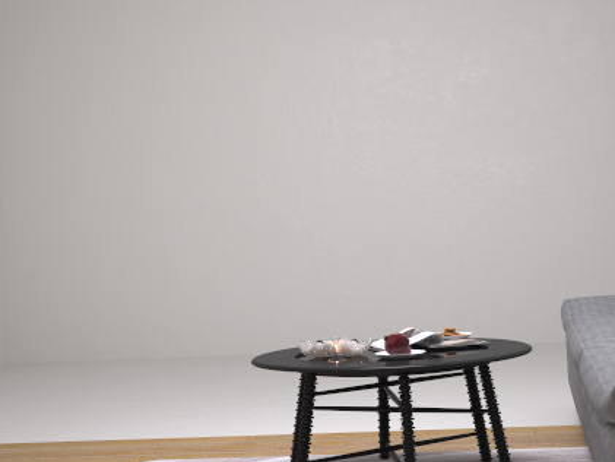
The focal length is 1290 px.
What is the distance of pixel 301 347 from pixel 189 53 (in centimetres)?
533

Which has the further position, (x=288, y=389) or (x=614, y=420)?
(x=288, y=389)

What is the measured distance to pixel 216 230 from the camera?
9345 mm

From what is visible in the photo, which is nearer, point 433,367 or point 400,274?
point 433,367

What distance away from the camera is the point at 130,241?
9.45 meters

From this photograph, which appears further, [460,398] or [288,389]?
[288,389]

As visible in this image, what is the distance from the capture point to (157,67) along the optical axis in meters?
9.41

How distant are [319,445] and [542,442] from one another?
892 millimetres

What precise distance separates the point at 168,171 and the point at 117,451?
4261mm

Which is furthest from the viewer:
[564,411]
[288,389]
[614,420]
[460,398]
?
[288,389]

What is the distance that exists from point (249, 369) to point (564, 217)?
96.7 inches

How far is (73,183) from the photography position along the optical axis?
9.52 metres

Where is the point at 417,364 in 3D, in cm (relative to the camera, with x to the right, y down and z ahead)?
(33, 40, 391)

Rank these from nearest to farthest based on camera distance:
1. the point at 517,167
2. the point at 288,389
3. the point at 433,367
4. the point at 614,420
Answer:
the point at 614,420 → the point at 433,367 → the point at 288,389 → the point at 517,167

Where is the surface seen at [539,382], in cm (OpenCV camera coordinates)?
(124, 81, 686)

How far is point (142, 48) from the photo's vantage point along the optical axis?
9.43 metres

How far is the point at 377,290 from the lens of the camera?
9.16m

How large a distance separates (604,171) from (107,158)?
140 inches

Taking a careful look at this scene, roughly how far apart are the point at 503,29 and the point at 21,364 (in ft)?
13.8

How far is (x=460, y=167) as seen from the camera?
907cm

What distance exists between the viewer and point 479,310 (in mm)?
9050

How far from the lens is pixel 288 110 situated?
926 centimetres

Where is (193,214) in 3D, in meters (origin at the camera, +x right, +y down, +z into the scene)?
(-0.82, -0.12, 9.38)
